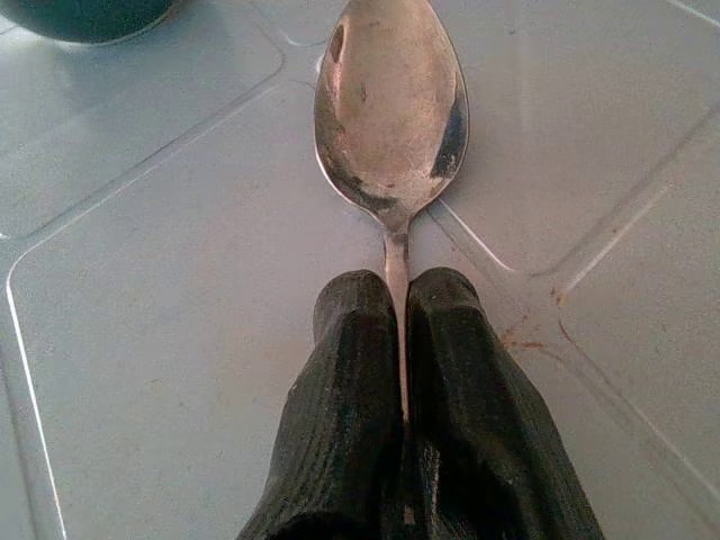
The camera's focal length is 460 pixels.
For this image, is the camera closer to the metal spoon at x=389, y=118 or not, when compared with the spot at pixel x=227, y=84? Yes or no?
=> yes
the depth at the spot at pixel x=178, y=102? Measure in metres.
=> Estimated at 0.139 m.
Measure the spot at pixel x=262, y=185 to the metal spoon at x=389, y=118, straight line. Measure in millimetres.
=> I get 38 mm.
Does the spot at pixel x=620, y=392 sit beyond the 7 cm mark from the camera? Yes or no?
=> yes
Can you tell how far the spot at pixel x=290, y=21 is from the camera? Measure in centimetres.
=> The depth is 15.2 cm.
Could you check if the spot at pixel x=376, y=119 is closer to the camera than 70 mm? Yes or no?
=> no
